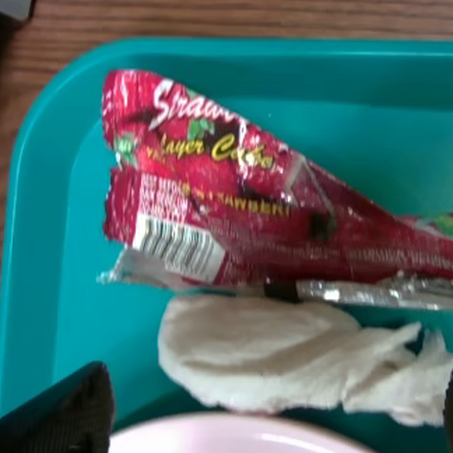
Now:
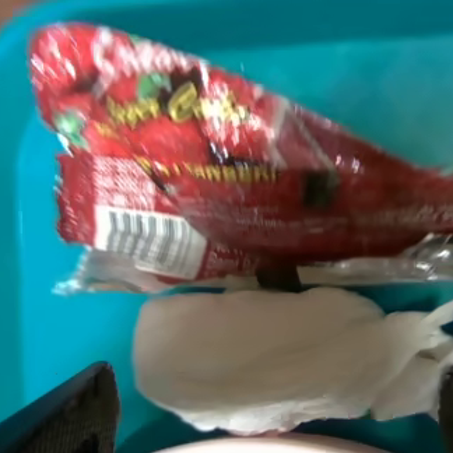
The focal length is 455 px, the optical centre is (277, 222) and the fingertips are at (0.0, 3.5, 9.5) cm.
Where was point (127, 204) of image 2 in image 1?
[163, 215]
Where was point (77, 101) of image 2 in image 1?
[134, 129]
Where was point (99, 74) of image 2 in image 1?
[156, 112]
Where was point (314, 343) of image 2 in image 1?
[304, 345]
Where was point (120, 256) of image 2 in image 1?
[153, 257]
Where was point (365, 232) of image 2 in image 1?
[352, 264]
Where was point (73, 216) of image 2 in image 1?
[117, 218]
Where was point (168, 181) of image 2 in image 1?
[202, 203]
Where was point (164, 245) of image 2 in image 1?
[189, 251]
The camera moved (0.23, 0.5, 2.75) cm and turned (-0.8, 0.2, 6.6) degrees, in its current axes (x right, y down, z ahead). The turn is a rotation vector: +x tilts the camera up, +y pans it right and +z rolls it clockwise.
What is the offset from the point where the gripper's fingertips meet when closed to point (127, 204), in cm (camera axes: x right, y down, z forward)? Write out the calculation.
Same point in image 1: (163, 215)
Lens distortion: small
Without the rotation = (163, 215) rotated by (0.8, -0.2, -6.6) degrees = (161, 222)
Disparity in x = 161 − 127 = 34 px
Pixels from centre = 161 − 277 = -116 px
Depth = (focal length × move right − pixels from centre × move ahead) / disparity = (455 × 0.23 − (-116) × 2.75) / 34 = (104.65 − (-319)) / 34 = 423.65 / 34 = 12.5 cm
Right of the camera = (x − centre x) × depth / focal length = (127 − 277) × 12.5 / 455 = -4.1 cm
Down from the camera = (y − centre y) × depth / focal length = (204 − 222) × 12.5 / 455 = -0.5 cm
Offset = (right, down, depth) − fingertips = (-4.1, -0.5, 12.5) − (0.0, 3.5, 9.5) = (-4.1, -4.0, 3.0) cm
Is that point where the fingertips would close? no
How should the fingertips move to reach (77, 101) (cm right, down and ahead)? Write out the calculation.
Same point in image 1: (134, 129)
Lens distortion: small
Without the rotation = (134, 129) rotated by (0.8, -0.2, -6.6) degrees = (122, 140)
Disparity in x = 122 − 77 = 45 px
Pixels from centre = 122 − 277 = -155 px
Depth = (focal length × move right − pixels from centre × move ahead) / disparity = (455 × 0.23 − (-155) × 2.75) / 45 = (104.65 − (-426.25)) / 45 = 530.9 / 45 = 11.8 cm
Right of the camera = (x − centre x) × depth / focal length = (77 − 277) × 11.8 / 455 = -5.2 cm
Down from the camera = (y − centre y) × depth / focal length = (101 − 222) × 11.8 / 455 = -3.1 cm
Offset = (right, down, depth) − fingertips = (-5.2, -3.1, 11.8) − (0.0, 3.5, 9.5) = (-5.2, -6.6, 2.3) cm
Is that point where the fingertips would close? no
